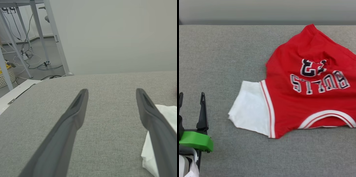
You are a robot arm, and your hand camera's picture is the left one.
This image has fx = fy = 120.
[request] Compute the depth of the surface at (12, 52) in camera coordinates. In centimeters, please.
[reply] Maybe 234.4 centimeters.
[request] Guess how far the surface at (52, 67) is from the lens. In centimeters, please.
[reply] About 154.3 centimeters.
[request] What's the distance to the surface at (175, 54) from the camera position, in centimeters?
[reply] Depth: 51.7 centimeters.
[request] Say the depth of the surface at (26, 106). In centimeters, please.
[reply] 34.7 centimeters, roughly.
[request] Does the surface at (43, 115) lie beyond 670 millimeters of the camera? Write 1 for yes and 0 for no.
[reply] 0
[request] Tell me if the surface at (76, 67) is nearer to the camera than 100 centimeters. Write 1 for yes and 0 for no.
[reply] 1
